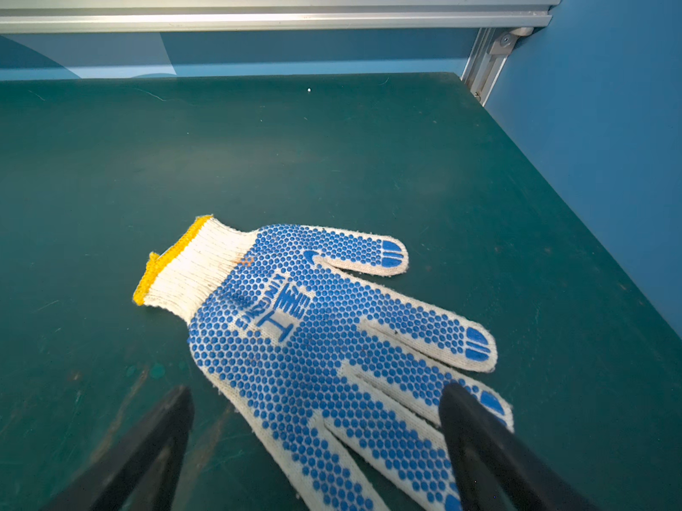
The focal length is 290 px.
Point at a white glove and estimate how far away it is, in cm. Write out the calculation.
Position in the image: (299, 337)
Endpoints: (252, 428), (407, 297)
Size in the image = sqrt((407 - 252)^2 + (428 - 297)^2) = 203 px
True size ≈ 11.1 cm
Distance = focal length * true size / size in the image = 290 * 11.1 / 203 = 15.9 cm
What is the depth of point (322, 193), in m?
0.249
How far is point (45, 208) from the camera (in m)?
0.232
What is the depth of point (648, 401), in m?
0.156
